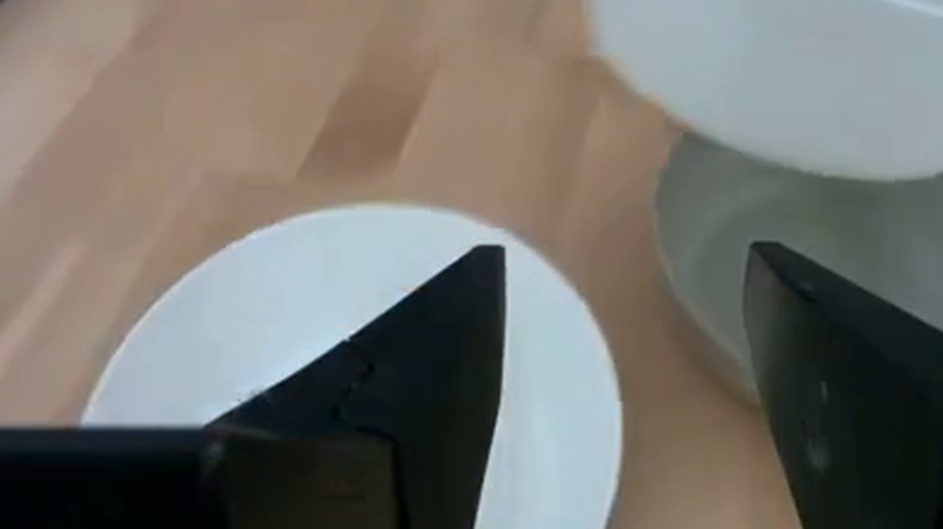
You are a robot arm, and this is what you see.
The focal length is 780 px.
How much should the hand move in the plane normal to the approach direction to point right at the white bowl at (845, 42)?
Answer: Slide 61 millimeters right and 15 millimeters up.
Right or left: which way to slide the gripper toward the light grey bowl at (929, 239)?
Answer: Right, I think.
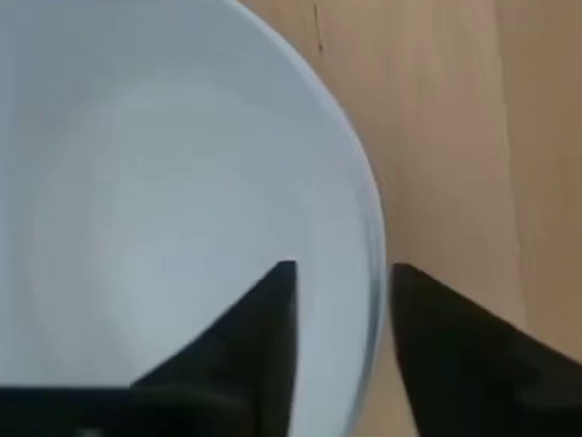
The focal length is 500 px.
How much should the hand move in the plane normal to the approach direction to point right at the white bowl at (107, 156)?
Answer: Slide 77 millimeters left and 12 millimeters up.
